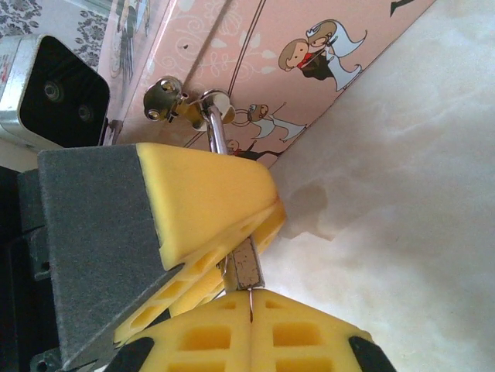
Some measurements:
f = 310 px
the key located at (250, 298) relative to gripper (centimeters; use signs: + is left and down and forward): [0.0, -1.0, -0.8]
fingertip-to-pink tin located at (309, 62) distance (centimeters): 9.3
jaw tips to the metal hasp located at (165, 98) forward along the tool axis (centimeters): 5.3
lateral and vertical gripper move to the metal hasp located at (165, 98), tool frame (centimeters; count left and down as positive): [3.2, -5.3]
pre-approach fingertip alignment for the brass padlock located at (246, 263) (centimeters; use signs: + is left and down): [0.1, -1.2]
